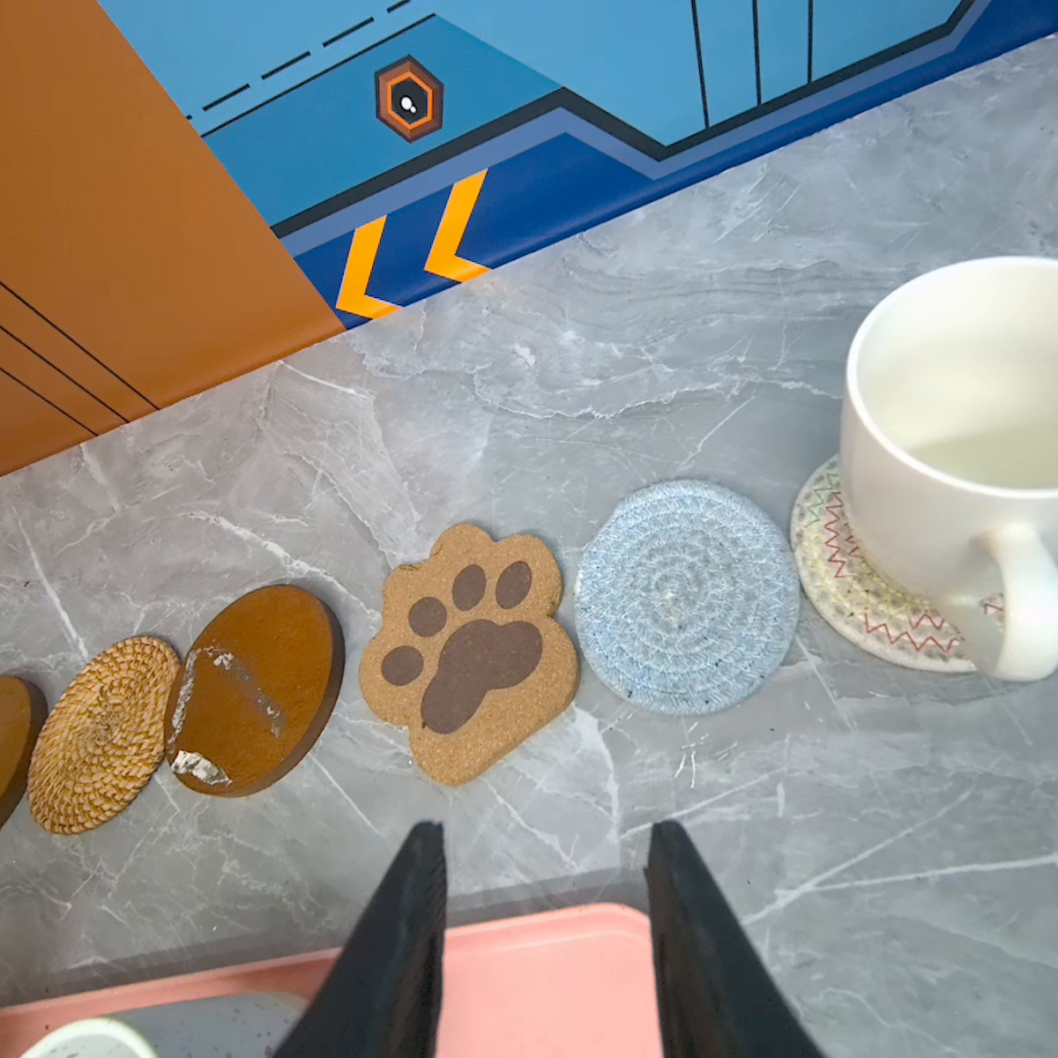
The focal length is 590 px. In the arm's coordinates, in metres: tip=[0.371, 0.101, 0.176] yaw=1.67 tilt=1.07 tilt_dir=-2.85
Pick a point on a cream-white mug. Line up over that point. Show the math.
Cream-white mug: at (1025, 383)
Going straight down, the gripper lands at: (696, 887)
Offset right in the picture ≈ 0.141 m
Offset up in the picture ≈ 0.136 m
Picture right, in the arm's axes = (cos(yaw), sin(yaw)) = (cos(1.67), sin(1.67)) = (-0.099, 0.995)
Picture up, in the arm's axes = (-sin(yaw), cos(yaw)) = (-0.995, -0.099)
Move = offset right * picture right + offset up * picture up = 0.141 * (-0.099, 0.995) + 0.136 * (-0.995, -0.099) = (-0.149, 0.127) m
Goal = tip + move = (0.371, 0.101) + (-0.149, 0.127) = (0.222, 0.228) m
Length of the move = sqrt((-0.149)^2 + 0.127^2) = 0.196 m
Lined up already (within 0.02 m)? 0.196 >= 0.02, so no
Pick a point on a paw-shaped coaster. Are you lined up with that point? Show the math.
Paw-shaped coaster: at (466, 666)
Going straight down, the gripper lands at: (696, 887)
Offset right in the picture ≈ -0.100 m
Offset up in the picture ≈ 0.090 m
Picture right, in the arm's axes = (cos(yaw), sin(yaw)) = (cos(1.67), sin(1.67)) = (-0.099, 0.995)
Picture up, in the arm's axes = (-sin(yaw), cos(yaw)) = (-0.995, -0.099)
Move = offset right * picture right + offset up * picture up = -0.100 * (-0.099, 0.995) + 0.090 * (-0.995, -0.099) = (-0.080, -0.108) m
Goal = tip + move = (0.371, 0.101) + (-0.080, -0.108) = (0.291, -0.007) m
Length of the move = sqrt((-0.080)^2 + (-0.108)^2) = 0.134 m
Lined up (within 0.02 m)? 0.134 >= 0.02, so no
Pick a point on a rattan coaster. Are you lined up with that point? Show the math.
Rattan coaster: at (96, 758)
Going straight down, the gripper lands at: (696, 887)
Offset right in the picture ≈ -0.336 m
Offset up in the picture ≈ 0.068 m
Picture right, in the arm's axes = (cos(yaw), sin(yaw)) = (cos(1.67), sin(1.67)) = (-0.099, 0.995)
Picture up, in the arm's axes = (-sin(yaw), cos(yaw)) = (-0.995, -0.099)
Move = offset right * picture right + offset up * picture up = -0.336 * (-0.099, 0.995) + 0.068 * (-0.995, -0.099) = (-0.034, -0.341) m
Goal = tip + move = (0.371, 0.101) + (-0.034, -0.341) = (0.337, -0.240) m
Length of the move = sqrt((-0.034)^2 + (-0.341)^2) = 0.343 m
Lined up (within 0.02 m)? 0.343 >= 0.02, so no
